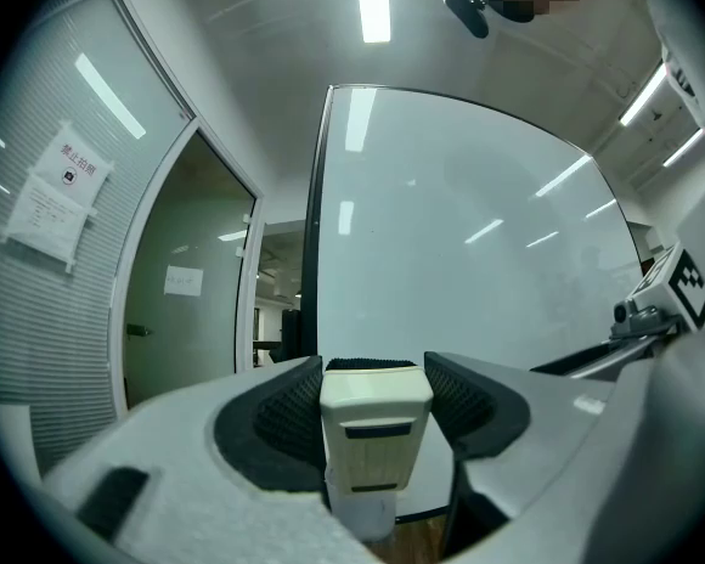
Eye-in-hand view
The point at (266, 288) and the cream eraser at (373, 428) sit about 358.6cm from each other.
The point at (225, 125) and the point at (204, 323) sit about 152.2cm from each other.
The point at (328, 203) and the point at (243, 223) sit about 158.7cm from each other.
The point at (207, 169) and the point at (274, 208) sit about 73.6cm from each other.
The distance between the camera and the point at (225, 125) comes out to 101.5cm.
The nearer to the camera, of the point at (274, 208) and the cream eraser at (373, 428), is the cream eraser at (373, 428).
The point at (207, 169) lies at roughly 103.9cm from the camera.
